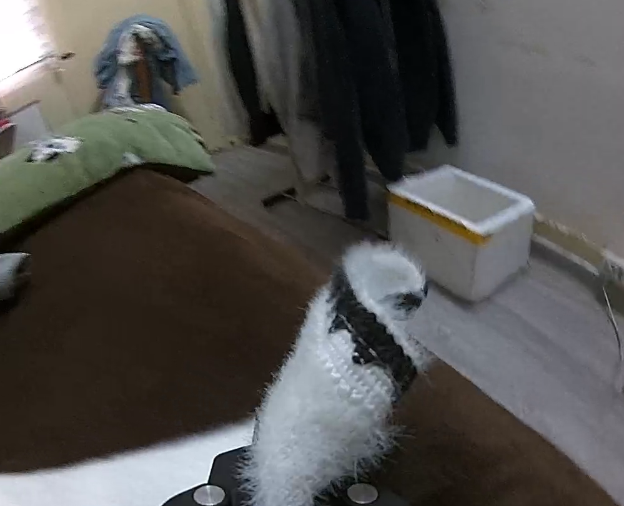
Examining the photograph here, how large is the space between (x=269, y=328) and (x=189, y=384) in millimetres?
69

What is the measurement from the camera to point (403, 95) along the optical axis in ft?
3.242

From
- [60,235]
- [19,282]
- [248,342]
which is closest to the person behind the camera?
[248,342]

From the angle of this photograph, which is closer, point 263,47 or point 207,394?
point 207,394

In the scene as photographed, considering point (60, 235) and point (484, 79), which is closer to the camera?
point (60, 235)

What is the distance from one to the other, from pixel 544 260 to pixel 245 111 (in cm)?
102.2

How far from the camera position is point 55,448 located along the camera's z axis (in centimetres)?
20.7

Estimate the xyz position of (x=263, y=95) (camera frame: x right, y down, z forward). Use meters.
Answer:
(-0.135, -0.483, 1.093)

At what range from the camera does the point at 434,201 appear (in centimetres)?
106.6

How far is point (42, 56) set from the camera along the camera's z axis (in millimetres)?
1503

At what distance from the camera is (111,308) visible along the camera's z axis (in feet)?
1.103

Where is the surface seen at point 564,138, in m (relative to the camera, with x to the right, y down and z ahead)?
(0.648, -0.325, 0.807)

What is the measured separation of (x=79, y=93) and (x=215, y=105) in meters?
0.831

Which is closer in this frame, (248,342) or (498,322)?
(248,342)

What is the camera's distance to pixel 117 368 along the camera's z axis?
0.874ft

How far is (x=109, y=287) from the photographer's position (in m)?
0.370

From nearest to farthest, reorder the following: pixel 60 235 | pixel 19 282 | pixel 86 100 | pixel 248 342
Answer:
pixel 248 342
pixel 19 282
pixel 60 235
pixel 86 100

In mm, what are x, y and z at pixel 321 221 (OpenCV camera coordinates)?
(33, -108, 1322)

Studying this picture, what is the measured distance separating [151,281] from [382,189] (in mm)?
803

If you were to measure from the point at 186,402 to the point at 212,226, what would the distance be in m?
0.235

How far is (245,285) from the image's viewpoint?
0.318 metres

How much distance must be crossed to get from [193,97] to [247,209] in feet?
3.620

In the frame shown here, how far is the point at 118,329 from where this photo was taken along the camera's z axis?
0.306m
